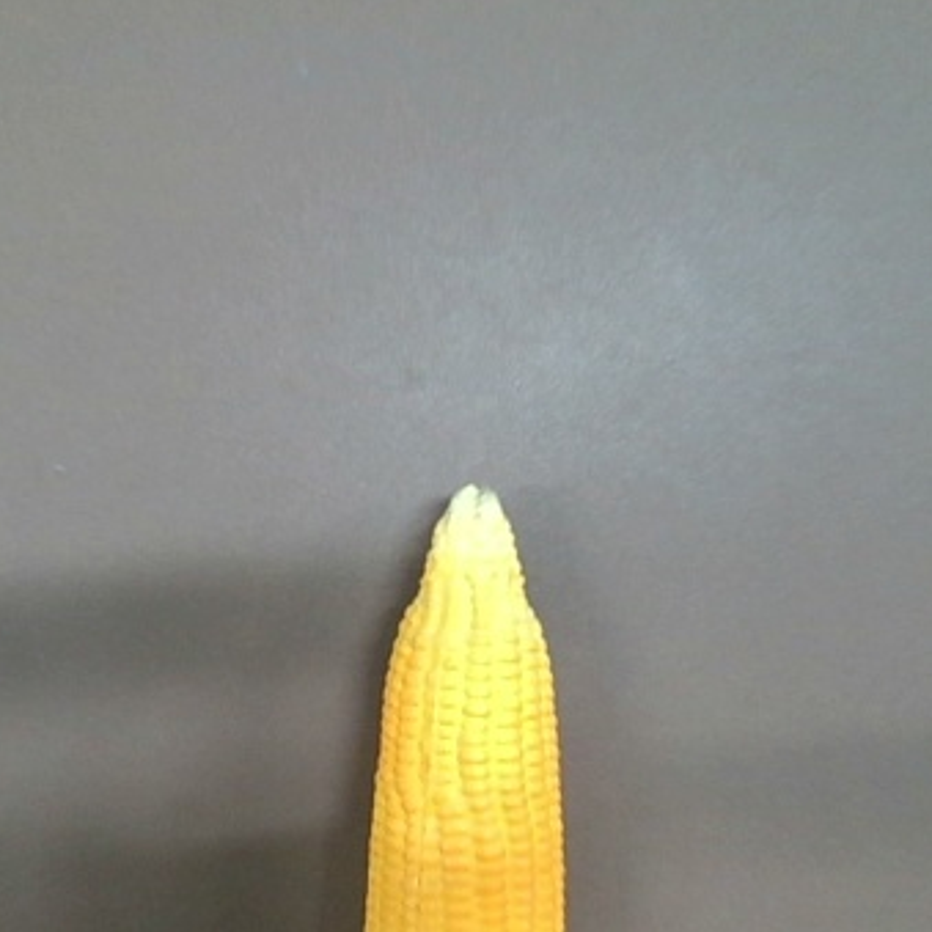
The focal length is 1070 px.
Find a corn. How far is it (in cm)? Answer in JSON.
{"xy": [466, 889], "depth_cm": 23.1}
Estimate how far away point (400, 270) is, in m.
0.267
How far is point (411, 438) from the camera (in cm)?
27.2
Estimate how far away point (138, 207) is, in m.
0.264
